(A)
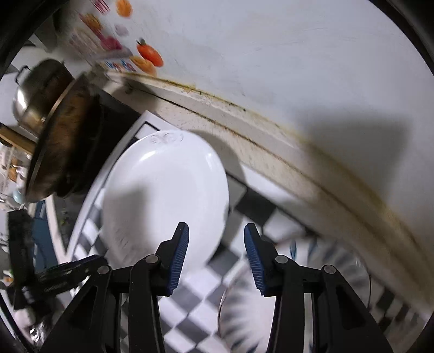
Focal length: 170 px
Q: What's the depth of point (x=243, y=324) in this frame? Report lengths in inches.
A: 5.4 inches
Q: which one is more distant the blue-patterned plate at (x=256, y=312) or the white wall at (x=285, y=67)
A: the blue-patterned plate
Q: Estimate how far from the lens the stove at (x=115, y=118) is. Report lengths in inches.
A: 13.0 inches
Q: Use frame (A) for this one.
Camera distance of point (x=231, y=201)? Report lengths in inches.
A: 7.9 inches
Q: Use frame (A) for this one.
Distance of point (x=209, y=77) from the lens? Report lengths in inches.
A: 7.0 inches
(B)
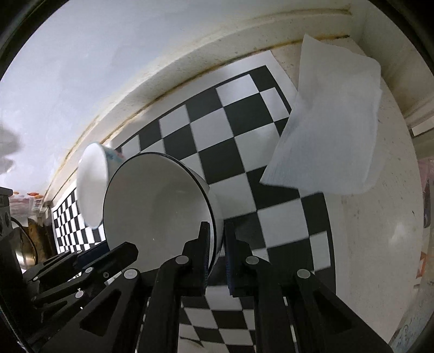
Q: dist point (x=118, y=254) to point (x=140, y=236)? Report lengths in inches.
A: 1.6 inches
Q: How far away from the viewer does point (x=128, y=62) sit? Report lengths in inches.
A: 5.0 inches
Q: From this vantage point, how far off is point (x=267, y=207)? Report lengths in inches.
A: 5.8 inches
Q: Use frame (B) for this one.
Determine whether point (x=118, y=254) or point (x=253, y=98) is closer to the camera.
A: point (x=118, y=254)
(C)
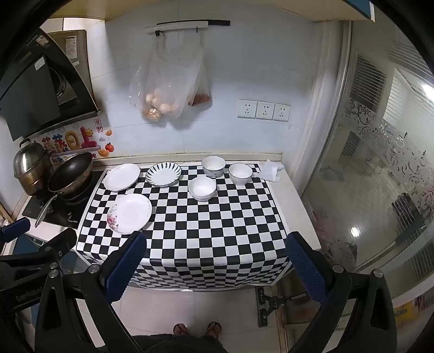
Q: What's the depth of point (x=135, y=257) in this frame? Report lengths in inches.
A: 3.6 inches
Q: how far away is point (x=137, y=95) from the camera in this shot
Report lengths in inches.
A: 20.0 inches
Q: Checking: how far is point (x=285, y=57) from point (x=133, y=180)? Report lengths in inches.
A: 34.7 inches
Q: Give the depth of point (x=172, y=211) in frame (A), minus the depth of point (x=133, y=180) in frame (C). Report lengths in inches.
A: -21.1 inches
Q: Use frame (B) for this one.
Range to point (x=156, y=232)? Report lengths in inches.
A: 6.1 inches
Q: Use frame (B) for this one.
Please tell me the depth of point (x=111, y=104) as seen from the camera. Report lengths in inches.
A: 7.0 inches
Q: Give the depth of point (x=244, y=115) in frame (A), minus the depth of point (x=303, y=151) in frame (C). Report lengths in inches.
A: -19.4 inches
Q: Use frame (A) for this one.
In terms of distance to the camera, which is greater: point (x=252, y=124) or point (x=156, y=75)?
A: point (x=156, y=75)
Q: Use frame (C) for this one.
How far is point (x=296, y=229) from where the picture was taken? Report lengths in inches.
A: 22.3 inches
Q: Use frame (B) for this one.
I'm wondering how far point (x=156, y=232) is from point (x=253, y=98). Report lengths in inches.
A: 6.7 inches
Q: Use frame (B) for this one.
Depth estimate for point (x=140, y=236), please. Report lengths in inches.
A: 5.9 inches
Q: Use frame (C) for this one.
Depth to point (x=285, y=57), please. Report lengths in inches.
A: 19.8 inches
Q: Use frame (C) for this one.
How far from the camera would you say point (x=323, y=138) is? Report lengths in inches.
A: 23.3 inches
